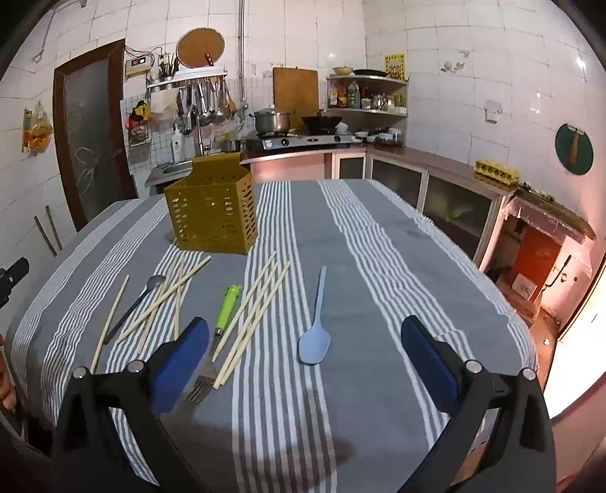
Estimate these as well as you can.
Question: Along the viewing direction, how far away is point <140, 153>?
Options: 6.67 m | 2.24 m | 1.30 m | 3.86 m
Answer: 1.30 m

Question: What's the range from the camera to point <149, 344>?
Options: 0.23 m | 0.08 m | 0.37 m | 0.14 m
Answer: 0.23 m

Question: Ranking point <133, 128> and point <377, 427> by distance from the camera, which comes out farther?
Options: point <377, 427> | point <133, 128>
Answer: point <133, 128>

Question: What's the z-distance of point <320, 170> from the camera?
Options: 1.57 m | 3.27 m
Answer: 1.57 m

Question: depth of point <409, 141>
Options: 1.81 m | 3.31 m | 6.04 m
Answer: 1.81 m

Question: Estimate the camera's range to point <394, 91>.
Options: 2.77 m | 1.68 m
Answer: 1.68 m

